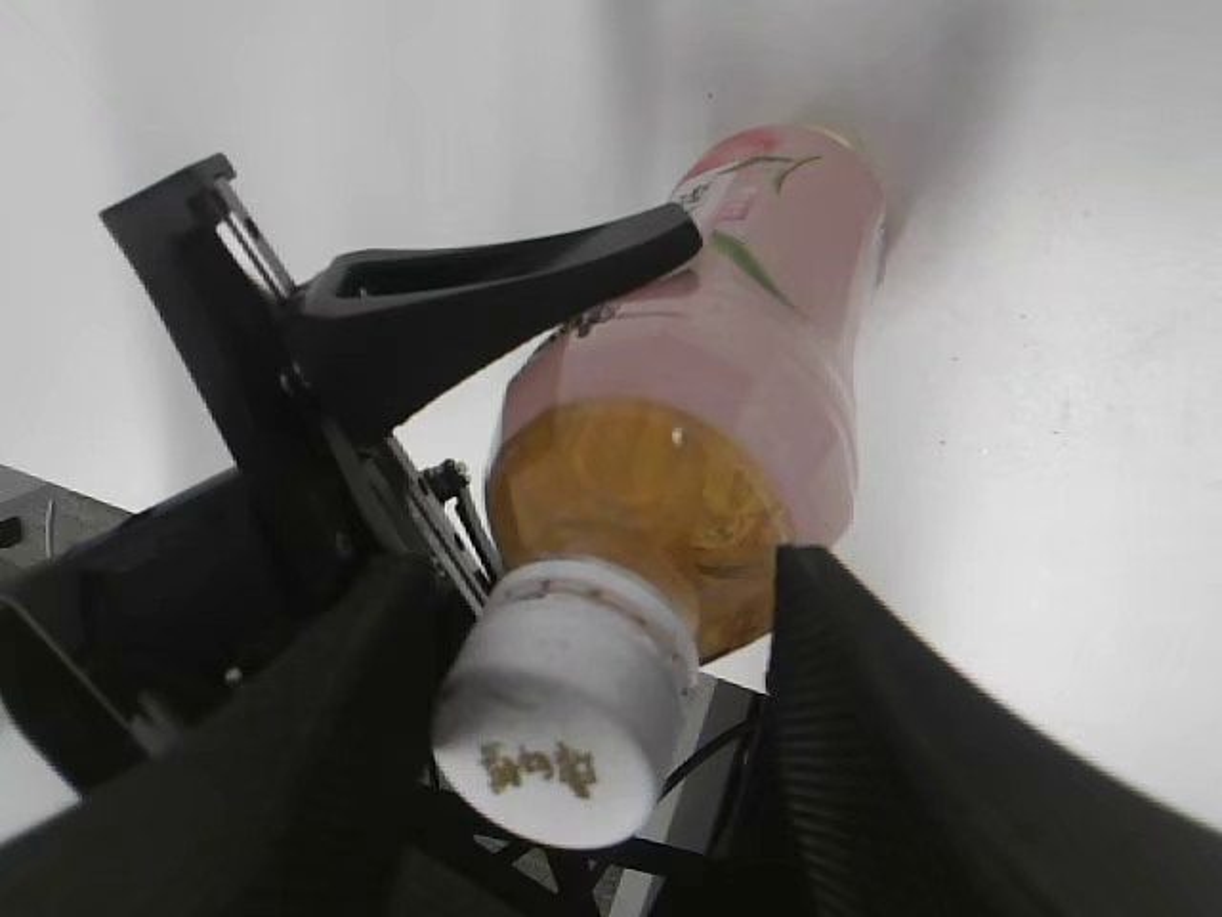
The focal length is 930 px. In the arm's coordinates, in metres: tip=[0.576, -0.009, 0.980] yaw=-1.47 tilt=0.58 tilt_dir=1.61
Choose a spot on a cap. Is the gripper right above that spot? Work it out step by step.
Cap: at (564, 698)
Going straight down, the gripper lands at: (606, 620)
Error right in the picture ≈ 0.004 m
Error up in the picture ≈ 0.001 m
Picture right, in the arm's axes = (cos(yaw), sin(yaw)) = (cos(-1.47), sin(-1.47)) = (0.101, -0.995)
Picture up, in the arm's axes = (-sin(yaw), cos(yaw)) = (0.995, 0.101)
Move = error right × picture right + error up × picture up = 0.004 × (0.101, -0.995) + 0.001 × (0.995, 0.101) = (0.001, -0.004) m
Goal = tip + move = (0.576, -0.009) + (0.001, -0.004) = (0.577, -0.013) m
Length of the move = √(0.001² + (-0.004)²) = 0.004 m
Lined up (within 0.02 m)? 0.004 < 0.02, so yes
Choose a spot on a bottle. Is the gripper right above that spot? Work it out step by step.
Bottle: at (745, 383)
Going straight down, the gripper lands at: (606, 620)
Error right in the picture ≈ -0.001 m
Error up in the picture ≈ 0.019 m
Picture right, in the arm's axes = (cos(yaw), sin(yaw)) = (cos(-1.47), sin(-1.47)) = (0.101, -0.995)
Picture up, in the arm's axes = (-sin(yaw), cos(yaw)) = (0.995, 0.101)
Move = error right × picture right + error up × picture up = -0.001 × (0.101, -0.995) + 0.019 × (0.995, 0.101) = (0.019, 0.003) m
Goal = tip + move = (0.576, -0.009) + (0.019, 0.003) = (0.595, -0.006) m
Length of the move = √(0.019² + 0.003²) = 0.019 m
Lined up (within 0.02 m)? 0.019 < 0.02, so yes
